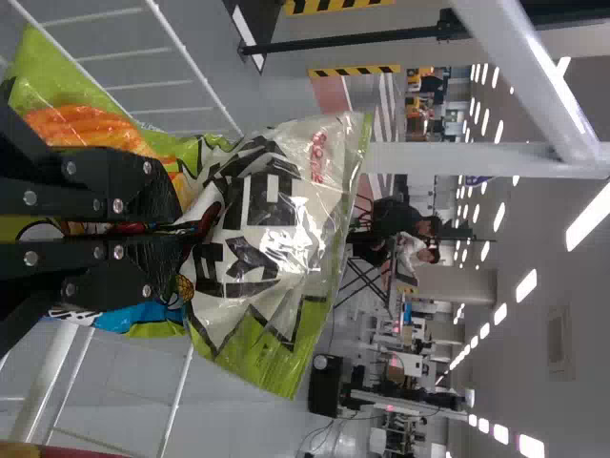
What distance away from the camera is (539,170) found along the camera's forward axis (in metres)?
0.21

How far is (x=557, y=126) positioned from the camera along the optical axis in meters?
0.18

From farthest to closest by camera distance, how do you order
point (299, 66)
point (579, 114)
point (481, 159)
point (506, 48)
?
point (299, 66)
point (481, 159)
point (579, 114)
point (506, 48)

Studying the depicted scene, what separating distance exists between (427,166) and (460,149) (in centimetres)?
2.1

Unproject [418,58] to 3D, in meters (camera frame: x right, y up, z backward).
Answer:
(0.813, 1.250, -2.772)

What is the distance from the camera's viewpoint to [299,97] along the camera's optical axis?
3.21 m

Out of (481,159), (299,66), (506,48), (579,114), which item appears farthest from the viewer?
(299,66)

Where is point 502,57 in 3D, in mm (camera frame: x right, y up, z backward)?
(79, 69, -152)

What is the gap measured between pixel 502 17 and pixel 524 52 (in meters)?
0.02

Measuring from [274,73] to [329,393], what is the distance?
3094mm

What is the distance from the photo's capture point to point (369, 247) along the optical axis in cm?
433.0

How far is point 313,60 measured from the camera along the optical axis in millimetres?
3069

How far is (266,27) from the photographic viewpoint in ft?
8.40

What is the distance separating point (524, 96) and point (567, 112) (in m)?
0.02

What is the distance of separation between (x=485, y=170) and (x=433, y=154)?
1.23 inches

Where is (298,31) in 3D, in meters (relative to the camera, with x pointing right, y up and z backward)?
(-0.082, 1.524, -2.916)

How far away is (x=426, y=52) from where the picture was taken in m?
2.71

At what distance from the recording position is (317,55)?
9.901 ft

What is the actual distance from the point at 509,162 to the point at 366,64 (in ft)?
9.96

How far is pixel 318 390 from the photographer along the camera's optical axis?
389.0 cm

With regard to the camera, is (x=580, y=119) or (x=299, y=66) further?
(x=299, y=66)

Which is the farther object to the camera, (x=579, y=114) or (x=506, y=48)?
(x=579, y=114)
